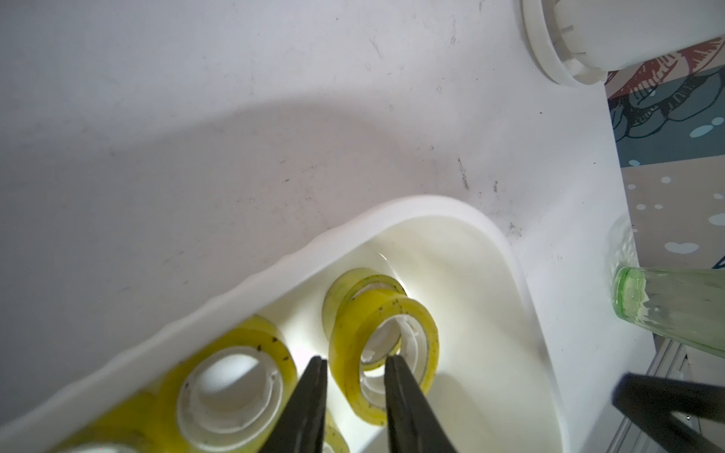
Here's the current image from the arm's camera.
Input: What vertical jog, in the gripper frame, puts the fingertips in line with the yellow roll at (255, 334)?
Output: Up: 0.8 cm.
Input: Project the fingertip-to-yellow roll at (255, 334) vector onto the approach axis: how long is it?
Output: 0.7 cm.
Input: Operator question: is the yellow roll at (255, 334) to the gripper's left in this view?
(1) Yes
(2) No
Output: (1) Yes
